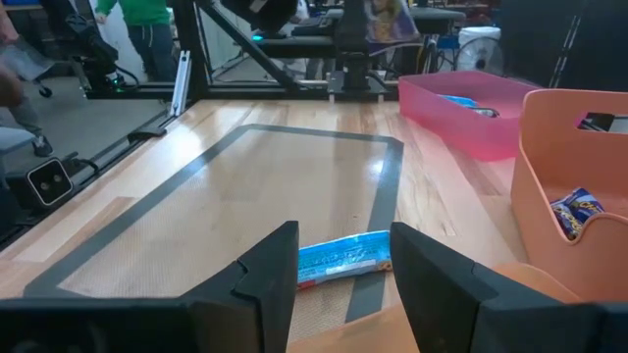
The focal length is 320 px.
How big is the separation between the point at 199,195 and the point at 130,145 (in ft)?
0.774

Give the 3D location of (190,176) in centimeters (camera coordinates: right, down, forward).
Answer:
(-17.1, -0.1, 43.9)

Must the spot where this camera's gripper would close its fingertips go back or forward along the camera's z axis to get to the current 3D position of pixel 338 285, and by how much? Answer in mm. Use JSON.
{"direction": "forward", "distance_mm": 158}

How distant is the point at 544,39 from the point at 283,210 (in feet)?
13.979

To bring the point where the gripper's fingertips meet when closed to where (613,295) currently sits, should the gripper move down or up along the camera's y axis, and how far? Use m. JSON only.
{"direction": "down", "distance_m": 0.047}

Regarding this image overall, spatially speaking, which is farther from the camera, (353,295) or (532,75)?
(532,75)

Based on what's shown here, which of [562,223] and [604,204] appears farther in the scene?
[604,204]

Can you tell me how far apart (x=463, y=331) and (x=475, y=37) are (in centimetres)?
447.6

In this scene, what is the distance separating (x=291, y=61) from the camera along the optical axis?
4.064 feet

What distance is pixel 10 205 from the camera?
0.355 metres

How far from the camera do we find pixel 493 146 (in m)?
0.455

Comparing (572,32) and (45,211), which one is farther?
(572,32)

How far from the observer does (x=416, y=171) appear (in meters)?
0.444

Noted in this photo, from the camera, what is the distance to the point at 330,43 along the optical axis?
3.906 feet

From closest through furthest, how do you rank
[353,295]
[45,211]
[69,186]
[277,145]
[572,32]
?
1. [353,295]
2. [45,211]
3. [69,186]
4. [277,145]
5. [572,32]

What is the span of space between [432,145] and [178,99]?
1.724 ft

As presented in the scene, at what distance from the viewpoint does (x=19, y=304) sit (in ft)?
0.115

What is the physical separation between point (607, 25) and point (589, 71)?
41.0 centimetres

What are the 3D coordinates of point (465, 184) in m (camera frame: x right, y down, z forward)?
(0.195, 0.009, 0.410)

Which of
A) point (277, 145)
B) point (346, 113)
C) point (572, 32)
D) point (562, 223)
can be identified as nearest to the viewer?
point (562, 223)

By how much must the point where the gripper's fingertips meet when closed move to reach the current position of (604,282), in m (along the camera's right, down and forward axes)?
(0.155, 0.041, 0.070)

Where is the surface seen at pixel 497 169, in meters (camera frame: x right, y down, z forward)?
(0.257, -0.012, 0.445)

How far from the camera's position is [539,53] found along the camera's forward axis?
3.496 metres

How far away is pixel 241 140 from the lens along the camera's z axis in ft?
1.792

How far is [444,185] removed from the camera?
408mm

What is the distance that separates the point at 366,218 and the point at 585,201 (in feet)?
0.726

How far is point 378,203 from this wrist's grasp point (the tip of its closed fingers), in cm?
27.5
